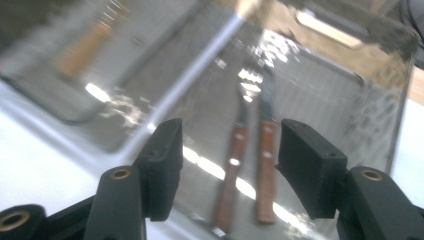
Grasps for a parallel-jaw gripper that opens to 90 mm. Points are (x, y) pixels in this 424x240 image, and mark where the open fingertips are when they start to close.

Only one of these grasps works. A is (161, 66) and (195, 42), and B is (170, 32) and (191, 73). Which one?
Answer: B

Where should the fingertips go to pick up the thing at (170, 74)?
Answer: [[170, 31], [207, 56]]

